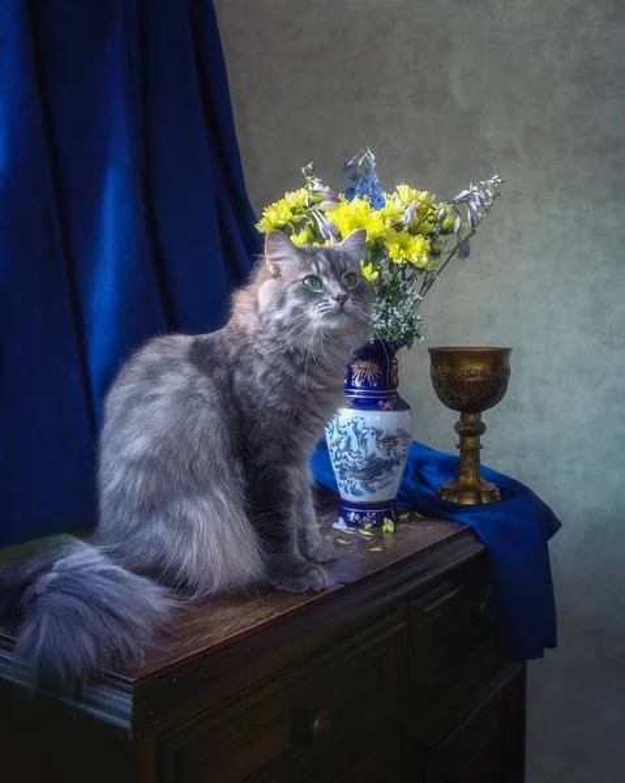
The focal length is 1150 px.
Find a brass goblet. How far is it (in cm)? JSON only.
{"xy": [471, 399], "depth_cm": 138.1}
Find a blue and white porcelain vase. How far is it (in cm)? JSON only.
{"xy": [371, 437], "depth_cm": 126.4}
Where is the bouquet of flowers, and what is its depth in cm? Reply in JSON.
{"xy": [390, 235], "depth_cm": 124.8}
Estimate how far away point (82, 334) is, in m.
1.331
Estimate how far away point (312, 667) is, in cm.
104.9
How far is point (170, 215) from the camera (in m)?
1.406
